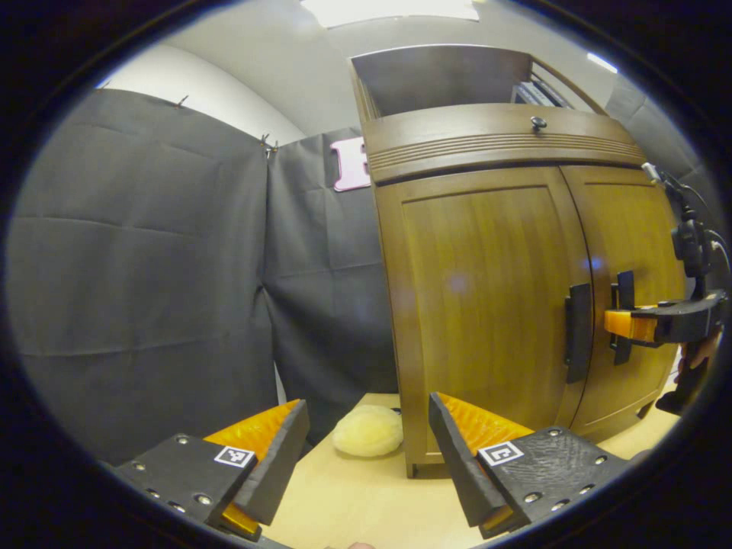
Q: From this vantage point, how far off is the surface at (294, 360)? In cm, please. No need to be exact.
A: 80 centimeters
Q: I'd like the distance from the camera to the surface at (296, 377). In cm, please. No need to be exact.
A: 80 centimeters
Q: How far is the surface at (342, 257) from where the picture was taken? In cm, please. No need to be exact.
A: 75 centimeters
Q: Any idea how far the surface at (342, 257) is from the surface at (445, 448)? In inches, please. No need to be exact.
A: 27 inches
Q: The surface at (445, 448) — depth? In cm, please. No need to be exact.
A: 8 centimeters
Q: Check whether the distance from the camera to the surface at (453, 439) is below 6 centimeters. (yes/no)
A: no
